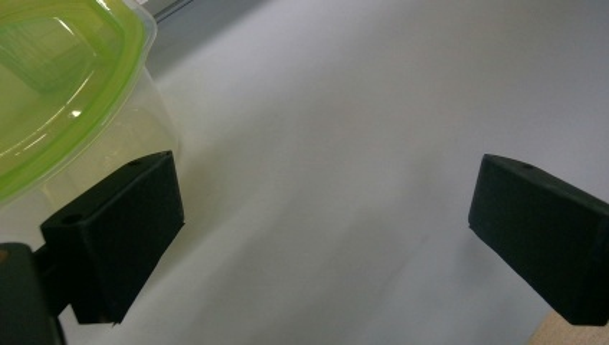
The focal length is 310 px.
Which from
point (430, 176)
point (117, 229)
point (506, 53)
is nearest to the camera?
point (117, 229)

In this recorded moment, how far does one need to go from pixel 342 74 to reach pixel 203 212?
0.099 meters

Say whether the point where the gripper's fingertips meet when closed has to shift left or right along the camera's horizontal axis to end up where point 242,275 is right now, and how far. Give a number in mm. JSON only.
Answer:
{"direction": "left", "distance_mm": 35}

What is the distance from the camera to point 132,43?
0.103 m

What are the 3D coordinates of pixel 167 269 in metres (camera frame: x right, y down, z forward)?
(-0.057, 0.040, 0.129)

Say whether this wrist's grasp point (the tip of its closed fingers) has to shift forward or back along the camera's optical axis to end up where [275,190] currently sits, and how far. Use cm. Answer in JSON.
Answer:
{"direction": "forward", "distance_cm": 2.8}

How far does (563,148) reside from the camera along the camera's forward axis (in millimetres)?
134

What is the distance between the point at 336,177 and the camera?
139mm

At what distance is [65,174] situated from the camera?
0.157m

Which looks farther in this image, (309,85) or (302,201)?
(309,85)

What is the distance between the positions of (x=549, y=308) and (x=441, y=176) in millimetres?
59

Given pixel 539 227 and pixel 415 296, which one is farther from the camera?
pixel 415 296

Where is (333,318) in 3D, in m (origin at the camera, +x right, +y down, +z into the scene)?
(0.011, 0.053, 0.114)

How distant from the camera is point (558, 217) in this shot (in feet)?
0.216

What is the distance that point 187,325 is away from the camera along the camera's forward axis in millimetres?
118

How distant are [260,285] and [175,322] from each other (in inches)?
1.38

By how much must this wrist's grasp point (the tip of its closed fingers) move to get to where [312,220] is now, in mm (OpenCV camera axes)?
(-7, 18, 20)

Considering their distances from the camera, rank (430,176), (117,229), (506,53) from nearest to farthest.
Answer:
1. (117,229)
2. (430,176)
3. (506,53)

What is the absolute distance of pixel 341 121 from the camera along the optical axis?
0.153m

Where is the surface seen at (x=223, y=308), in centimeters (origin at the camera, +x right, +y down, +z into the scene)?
(-3.1, 5.2, 12.0)

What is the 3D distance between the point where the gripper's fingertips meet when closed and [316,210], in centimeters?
2.7

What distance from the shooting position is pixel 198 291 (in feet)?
0.406

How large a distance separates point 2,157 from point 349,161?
181mm

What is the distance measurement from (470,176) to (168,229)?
11.9 centimetres

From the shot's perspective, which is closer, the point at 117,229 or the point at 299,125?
the point at 117,229

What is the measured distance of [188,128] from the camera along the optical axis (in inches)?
6.35

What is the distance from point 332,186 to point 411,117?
52 mm
